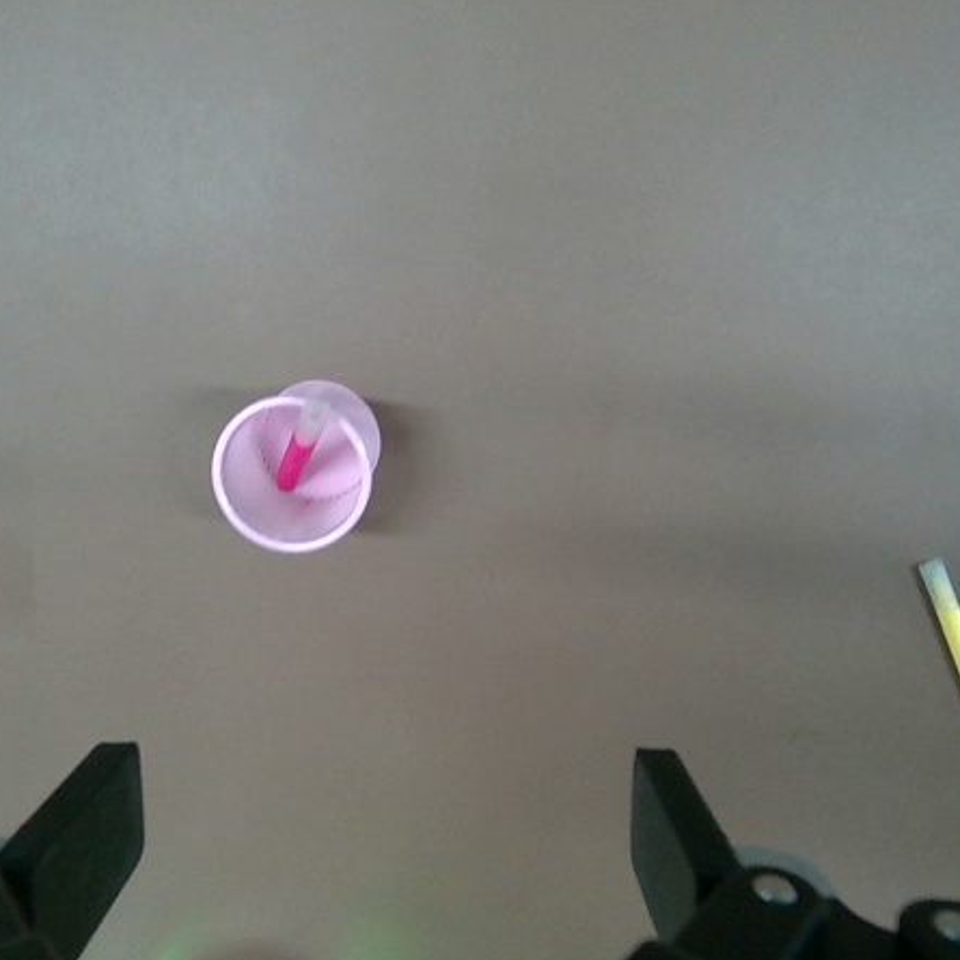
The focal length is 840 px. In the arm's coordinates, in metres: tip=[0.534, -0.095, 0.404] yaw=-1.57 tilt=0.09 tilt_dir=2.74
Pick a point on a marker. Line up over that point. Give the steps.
Marker: at (298, 460)
Spot straight below the gripper: (446, 471)
Gap right in the picture ~ -0.087 m
Gap up in the picture ~ 0.018 m
Picture right, in the arm's axes = (cos(yaw), sin(yaw)) = (cos(-1.57), sin(-1.57)) = (0.001, -1.000)
Picture up, in the arm's axes = (-sin(yaw), cos(yaw)) = (1.000, 0.001)
Move = gap right * picture right + gap up * picture up = -0.087 * (0.001, -1.000) + 0.018 * (1.000, 0.001) = (0.018, 0.087) m
Target = tip + move = (0.534, -0.095) + (0.018, 0.087) = (0.552, -0.008) m
Distance to move = sqrt(0.018**2 + 0.087**2) = 0.089 m
Already lined up (within 0.02 m)? 0.089 >= 0.02, so no
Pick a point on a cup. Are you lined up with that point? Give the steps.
Cup: at (242, 508)
Spot straight below the gripper: (446, 471)
Gap right in the picture ~ -0.117 m
Gap up in the picture ~ -0.006 m
Picture right, in the arm's axes = (cos(yaw), sin(yaw)) = (cos(-1.57), sin(-1.57)) = (0.001, -1.000)
Picture up, in the arm's axes = (-sin(yaw), cos(yaw)) = (1.000, 0.001)
Move = gap right * picture right + gap up * picture up = -0.117 * (0.001, -1.000) + (-0.006) * (1.000, 0.001) = (-0.006, 0.117) m
Target = tip + move = (0.534, -0.095) + (-0.006, 0.117) = (0.528, 0.022) m
Distance to move = sqrt((-0.006)**2 + 0.117**2) = 0.117 m
Lined up (within 0.02 m)? 0.117 >= 0.02, so no
